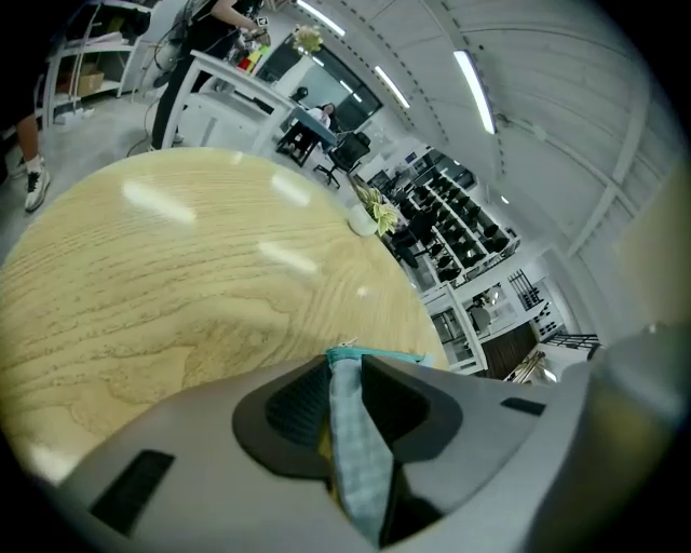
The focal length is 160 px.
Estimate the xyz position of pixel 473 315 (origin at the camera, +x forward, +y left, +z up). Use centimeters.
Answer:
(237.5, -225.7, -66.9)

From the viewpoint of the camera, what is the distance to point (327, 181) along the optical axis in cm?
287.5

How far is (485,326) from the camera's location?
2254 mm

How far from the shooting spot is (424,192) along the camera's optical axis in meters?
2.828

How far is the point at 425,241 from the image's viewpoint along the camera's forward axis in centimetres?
266.6

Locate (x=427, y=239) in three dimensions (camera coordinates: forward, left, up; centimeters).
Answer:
(265.5, -146.5, 67.3)

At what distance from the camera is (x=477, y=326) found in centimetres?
231.2

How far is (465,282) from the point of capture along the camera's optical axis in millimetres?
2434

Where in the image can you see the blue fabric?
(356, 443)

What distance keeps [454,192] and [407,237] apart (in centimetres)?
143.3

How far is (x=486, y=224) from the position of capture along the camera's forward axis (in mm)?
2044

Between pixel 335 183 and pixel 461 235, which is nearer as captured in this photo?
pixel 461 235

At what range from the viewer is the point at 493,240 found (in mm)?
1881

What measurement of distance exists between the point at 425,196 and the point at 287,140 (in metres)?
2.669

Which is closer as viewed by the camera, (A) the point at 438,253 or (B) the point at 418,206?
(A) the point at 438,253

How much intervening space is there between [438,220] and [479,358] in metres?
2.354

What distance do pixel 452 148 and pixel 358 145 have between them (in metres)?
2.547
